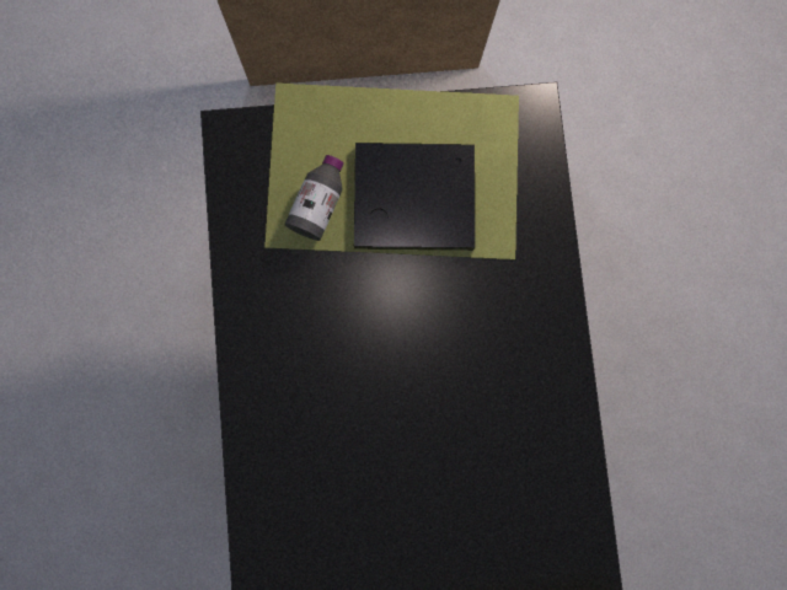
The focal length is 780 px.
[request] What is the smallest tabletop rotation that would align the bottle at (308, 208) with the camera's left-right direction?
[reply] about 67 deg
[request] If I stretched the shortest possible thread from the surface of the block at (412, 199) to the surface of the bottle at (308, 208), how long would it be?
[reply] about 1.7 centimetres
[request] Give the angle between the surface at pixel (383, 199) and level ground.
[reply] about 0 deg
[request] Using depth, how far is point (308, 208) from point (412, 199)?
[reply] about 15.9 centimetres
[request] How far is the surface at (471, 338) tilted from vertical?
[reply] about 90 deg
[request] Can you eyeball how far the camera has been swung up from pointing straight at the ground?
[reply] about 8 deg
